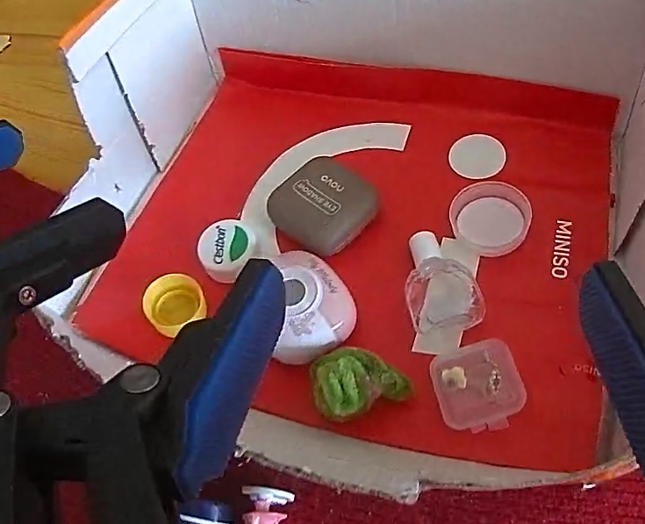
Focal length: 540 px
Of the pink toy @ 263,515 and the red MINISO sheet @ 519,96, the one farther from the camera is the red MINISO sheet.
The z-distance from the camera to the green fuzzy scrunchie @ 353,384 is 0.205 m.
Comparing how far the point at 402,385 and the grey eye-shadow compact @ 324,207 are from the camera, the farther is the grey eye-shadow compact @ 324,207.
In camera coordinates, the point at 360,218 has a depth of 0.265 m.
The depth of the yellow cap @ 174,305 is 0.263 m.
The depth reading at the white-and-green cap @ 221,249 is 0.268 m.
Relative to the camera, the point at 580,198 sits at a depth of 0.260 m.
